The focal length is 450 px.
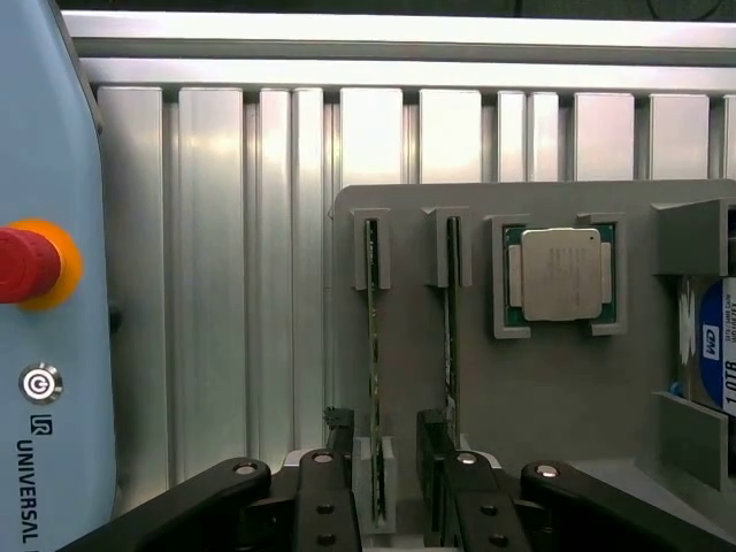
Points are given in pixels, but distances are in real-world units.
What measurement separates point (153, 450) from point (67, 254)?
0.107 meters

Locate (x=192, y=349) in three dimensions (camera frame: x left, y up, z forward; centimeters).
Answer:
(8.8, -3.4, 22.7)

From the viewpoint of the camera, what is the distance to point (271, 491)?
0.327ft

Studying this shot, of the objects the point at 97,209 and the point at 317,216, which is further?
the point at 317,216

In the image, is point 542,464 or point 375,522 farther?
point 375,522

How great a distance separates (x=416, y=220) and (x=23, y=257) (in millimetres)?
163

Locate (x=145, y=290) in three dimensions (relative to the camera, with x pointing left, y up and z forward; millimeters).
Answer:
(110, -5, 224)

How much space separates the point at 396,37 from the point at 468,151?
0.221 ft

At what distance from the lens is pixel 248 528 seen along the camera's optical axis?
0.310ft

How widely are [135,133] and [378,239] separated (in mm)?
133

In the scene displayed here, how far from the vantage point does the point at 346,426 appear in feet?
0.442

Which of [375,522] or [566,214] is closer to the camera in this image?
[375,522]

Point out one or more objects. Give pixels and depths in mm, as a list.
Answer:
- blue-labelled hard drive [707, 355]: 204 mm
- blue teach pendant [45, 346]: 187 mm
- ribbed aluminium bench [217, 286]: 227 mm
- grey holder [539, 390]: 225 mm
- square silver processor [559, 271]: 210 mm
- ram [373, 346]: 202 mm

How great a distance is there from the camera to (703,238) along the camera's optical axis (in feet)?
0.646

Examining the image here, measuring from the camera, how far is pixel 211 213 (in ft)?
0.740

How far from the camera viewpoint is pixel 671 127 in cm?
23.2

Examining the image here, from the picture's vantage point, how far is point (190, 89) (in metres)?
0.223

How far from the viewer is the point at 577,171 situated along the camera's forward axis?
230mm
